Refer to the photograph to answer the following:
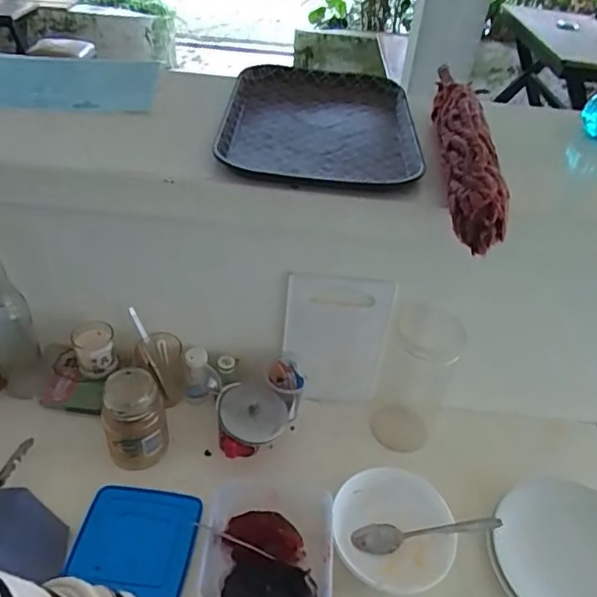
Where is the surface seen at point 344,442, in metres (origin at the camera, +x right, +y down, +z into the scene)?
(0.066, 0.207, 0.785)

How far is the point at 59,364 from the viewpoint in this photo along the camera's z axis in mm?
775

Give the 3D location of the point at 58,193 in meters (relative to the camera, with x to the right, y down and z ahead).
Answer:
(-0.269, -0.118, 0.610)

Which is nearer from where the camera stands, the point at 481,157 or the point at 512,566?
the point at 481,157

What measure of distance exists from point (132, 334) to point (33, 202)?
23.3 cm

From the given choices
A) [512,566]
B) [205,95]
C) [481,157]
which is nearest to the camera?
[481,157]

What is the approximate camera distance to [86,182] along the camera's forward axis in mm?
598

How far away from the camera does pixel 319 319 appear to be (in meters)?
0.739

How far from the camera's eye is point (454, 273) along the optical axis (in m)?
0.680

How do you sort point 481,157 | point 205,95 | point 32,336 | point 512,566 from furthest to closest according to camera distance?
point 205,95 > point 32,336 > point 512,566 > point 481,157

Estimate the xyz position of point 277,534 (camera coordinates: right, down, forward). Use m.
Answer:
(-0.024, 0.270, 0.627)

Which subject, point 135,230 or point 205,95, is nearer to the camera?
point 135,230

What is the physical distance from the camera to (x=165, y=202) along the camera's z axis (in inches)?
24.24

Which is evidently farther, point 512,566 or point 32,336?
point 32,336

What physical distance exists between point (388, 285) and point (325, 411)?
231mm

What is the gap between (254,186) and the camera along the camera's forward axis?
1.985ft

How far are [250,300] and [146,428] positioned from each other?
8.23 inches

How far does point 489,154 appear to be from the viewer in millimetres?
598

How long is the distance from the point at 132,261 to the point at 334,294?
26.3 cm

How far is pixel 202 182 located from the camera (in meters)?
0.604

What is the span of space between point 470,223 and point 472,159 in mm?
103

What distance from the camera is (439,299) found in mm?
706

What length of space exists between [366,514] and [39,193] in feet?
1.783
